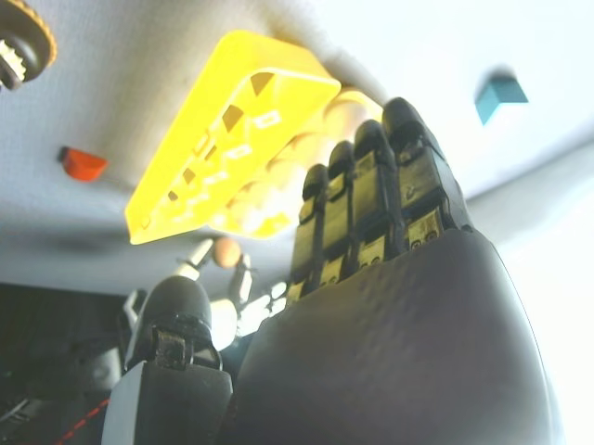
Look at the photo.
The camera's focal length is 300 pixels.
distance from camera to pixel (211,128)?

~20.1 centimeters

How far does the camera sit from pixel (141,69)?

~22.5 centimeters

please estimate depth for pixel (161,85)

~24.1 centimeters

